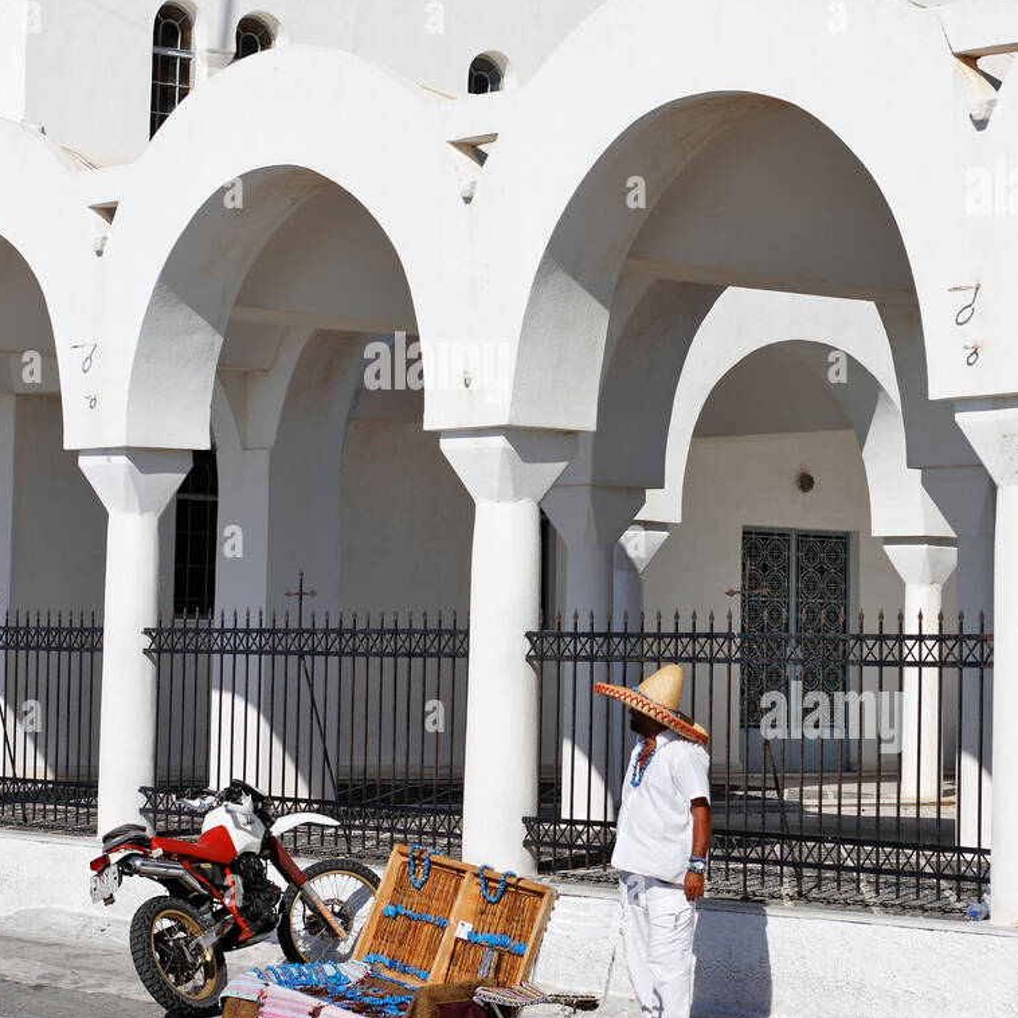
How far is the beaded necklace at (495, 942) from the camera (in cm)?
851.6
